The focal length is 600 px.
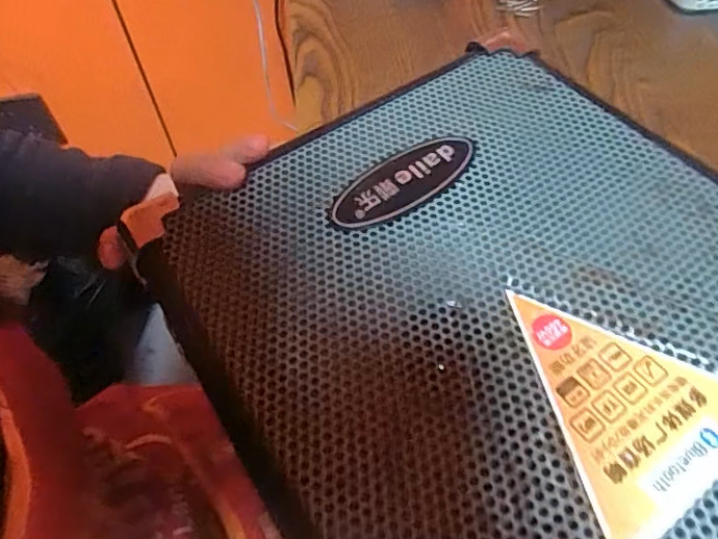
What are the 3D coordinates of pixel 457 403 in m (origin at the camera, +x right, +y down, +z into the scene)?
(0.031, 0.041, 0.196)

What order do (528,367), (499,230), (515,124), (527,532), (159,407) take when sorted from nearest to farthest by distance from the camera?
(527,532) → (528,367) → (499,230) → (515,124) → (159,407)

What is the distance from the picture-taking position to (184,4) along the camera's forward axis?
0.799 metres

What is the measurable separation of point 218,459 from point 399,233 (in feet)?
0.878

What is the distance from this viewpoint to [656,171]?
9.32 inches

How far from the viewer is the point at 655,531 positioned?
172mm

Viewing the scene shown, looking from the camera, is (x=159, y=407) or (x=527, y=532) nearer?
(x=527, y=532)

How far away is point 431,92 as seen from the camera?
273mm

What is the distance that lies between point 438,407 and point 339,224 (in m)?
0.080

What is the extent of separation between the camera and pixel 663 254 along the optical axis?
0.218 m

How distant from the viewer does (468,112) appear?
26.5cm

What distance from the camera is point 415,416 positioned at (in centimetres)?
19.4

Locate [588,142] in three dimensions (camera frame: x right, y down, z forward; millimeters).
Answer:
(97, -54, 249)

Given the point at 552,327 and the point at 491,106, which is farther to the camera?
the point at 491,106

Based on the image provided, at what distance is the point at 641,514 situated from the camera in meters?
0.174

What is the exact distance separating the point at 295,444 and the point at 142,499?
8.14 inches

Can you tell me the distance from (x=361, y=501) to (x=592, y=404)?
76 mm

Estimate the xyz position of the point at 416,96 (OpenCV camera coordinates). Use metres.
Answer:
(0.027, -0.081, 0.273)

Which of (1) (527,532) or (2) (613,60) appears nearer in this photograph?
(1) (527,532)

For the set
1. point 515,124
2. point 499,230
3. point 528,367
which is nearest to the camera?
point 528,367

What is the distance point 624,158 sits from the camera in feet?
0.796

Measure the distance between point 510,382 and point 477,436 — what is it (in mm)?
20

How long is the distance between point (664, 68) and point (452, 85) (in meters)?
0.220
